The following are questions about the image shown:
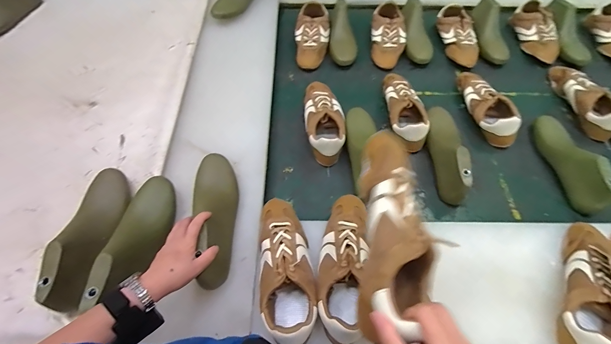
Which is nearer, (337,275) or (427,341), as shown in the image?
(427,341)

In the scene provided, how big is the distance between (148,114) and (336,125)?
0.477 m

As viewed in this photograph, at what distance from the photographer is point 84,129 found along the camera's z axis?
70.2cm

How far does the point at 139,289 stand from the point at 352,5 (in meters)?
1.179

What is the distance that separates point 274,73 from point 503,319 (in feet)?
2.633

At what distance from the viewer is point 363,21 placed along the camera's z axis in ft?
3.467

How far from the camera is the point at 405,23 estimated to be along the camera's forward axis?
928mm

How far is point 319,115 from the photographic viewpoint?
0.711 meters

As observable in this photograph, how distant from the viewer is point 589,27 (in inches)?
39.44

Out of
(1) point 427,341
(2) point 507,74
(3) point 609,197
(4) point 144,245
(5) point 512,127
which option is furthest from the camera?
(2) point 507,74

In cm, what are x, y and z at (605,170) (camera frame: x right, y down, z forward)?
(65.5, -0.3, 61.8)

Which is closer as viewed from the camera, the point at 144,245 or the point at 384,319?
the point at 384,319

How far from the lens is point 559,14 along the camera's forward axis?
37.14 inches

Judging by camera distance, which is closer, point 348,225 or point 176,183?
point 348,225

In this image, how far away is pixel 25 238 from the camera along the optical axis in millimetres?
555

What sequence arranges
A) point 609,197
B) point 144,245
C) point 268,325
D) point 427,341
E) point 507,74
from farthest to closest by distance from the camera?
point 507,74, point 609,197, point 144,245, point 268,325, point 427,341

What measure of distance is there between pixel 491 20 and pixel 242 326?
3.793 feet

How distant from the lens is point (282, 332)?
0.428 meters

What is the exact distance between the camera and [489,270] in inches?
21.50

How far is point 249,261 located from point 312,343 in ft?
0.606

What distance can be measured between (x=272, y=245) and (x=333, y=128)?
364mm

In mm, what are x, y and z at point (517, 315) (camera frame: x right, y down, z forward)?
(377, 255, 504)

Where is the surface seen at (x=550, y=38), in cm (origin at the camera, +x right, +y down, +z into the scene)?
(79.2, -43.2, 91.5)
